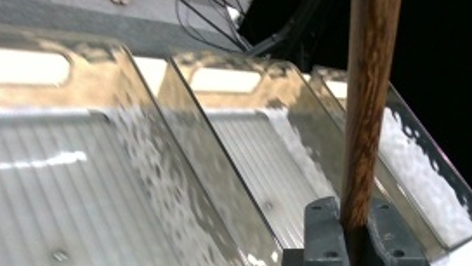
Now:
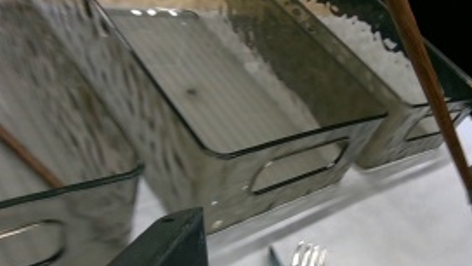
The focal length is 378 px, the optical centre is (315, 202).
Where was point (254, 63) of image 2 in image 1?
[314, 173]
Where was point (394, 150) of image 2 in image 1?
out of view
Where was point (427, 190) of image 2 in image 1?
out of view
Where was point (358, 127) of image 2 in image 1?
out of view
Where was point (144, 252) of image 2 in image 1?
on the gripper
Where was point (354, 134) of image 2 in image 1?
out of view
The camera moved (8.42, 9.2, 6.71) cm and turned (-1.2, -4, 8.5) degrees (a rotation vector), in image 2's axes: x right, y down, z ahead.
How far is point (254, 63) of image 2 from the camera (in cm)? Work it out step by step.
Same point in image 1: (314, 173)
Lens distortion: small
Without the rotation = (314, 173) rotated by (1.2, 4, -8.5) degrees = (335, 163)
Shift in y = 163 − 63 = 100 px
Pixels from centre = 163 − 202 = -39 px
Depth = (focal length × move down − pixels from centre × move ahead) ÷ shift = (378 × 9.2 − (-39) × 6.71) ÷ 100 = (3477.6 − (-261.69)) ÷ 100 = 3739.29 ÷ 100 = 37.4 cm
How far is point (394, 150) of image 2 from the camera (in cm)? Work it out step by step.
Same point in image 1: out of view, so can't triangulate
Depth ≈ 34.7 cm
